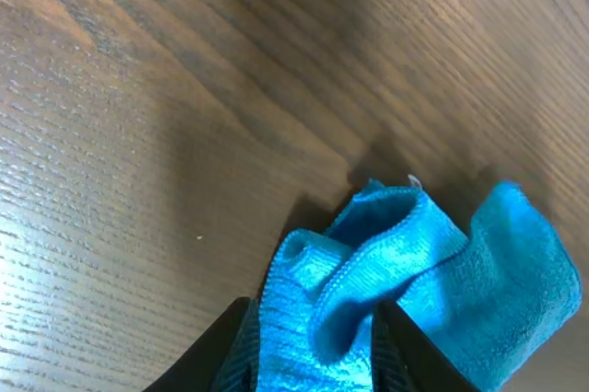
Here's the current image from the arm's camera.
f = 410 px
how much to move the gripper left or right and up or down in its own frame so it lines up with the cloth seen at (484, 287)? It's 89 millimeters to the right and 74 millimeters down in the gripper's frame.
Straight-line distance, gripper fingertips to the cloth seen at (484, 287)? 149 millimeters away.
